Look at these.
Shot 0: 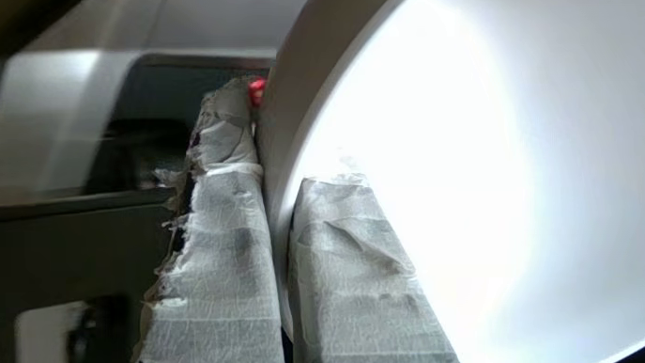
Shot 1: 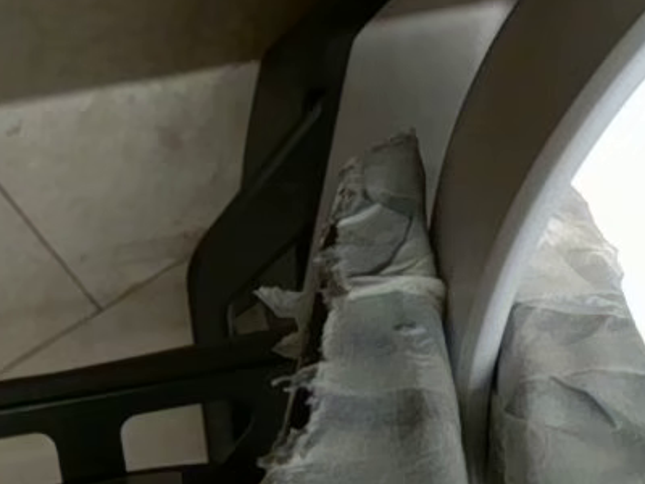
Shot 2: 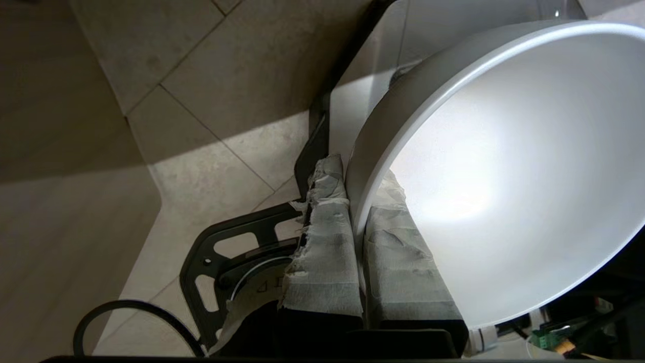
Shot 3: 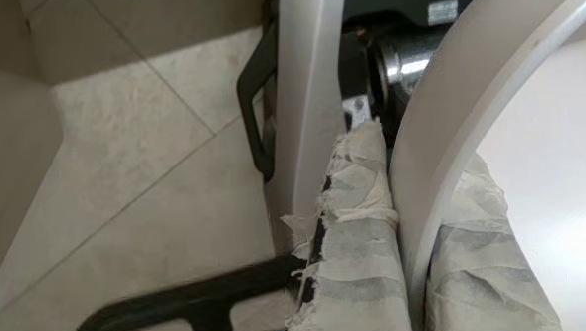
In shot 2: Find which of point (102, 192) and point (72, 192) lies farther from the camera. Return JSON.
{"estimate": "point (102, 192)"}
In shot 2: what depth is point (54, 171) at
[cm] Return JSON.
{"estimate_cm": 40.0}
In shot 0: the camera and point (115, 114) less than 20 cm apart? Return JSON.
{"estimate": false}
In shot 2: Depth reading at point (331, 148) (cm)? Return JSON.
{"estimate_cm": 52.7}
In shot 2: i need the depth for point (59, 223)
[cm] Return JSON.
{"estimate_cm": 38.5}
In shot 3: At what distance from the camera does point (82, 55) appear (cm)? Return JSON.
{"estimate_cm": 106.9}
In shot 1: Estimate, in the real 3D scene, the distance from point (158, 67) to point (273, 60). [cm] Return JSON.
{"estimate_cm": 9.0}
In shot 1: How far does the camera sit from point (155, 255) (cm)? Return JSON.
{"estimate_cm": 74.0}
